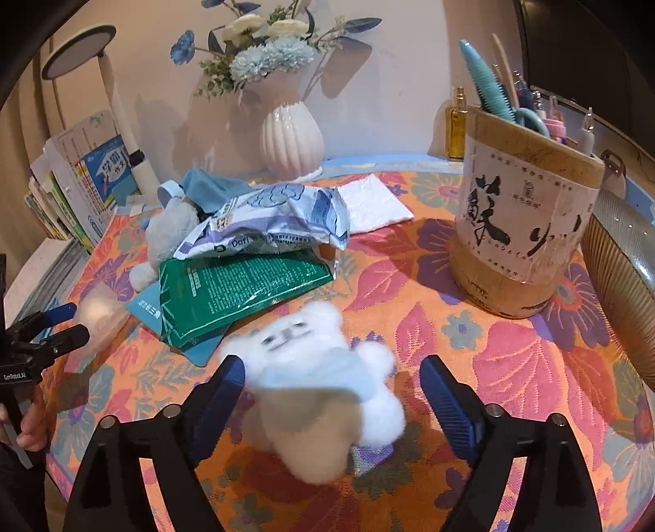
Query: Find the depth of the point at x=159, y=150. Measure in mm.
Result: 404
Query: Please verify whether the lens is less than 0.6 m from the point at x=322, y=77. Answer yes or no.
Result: yes
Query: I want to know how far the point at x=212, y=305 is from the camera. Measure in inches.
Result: 6.2
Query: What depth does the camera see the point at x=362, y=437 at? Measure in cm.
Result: 10.1
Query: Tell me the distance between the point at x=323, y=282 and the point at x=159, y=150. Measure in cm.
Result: 53.5
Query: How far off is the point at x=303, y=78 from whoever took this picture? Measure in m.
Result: 0.308
